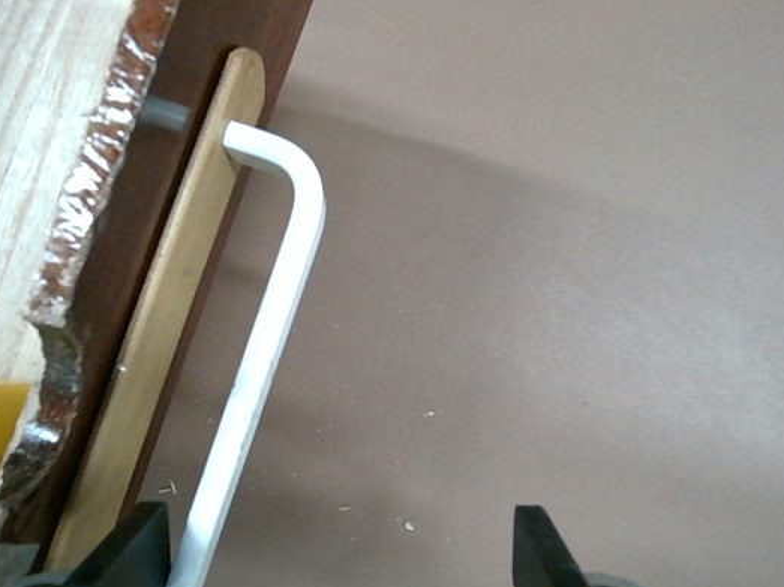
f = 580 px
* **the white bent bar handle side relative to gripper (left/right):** Left.
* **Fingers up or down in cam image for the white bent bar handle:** Up.
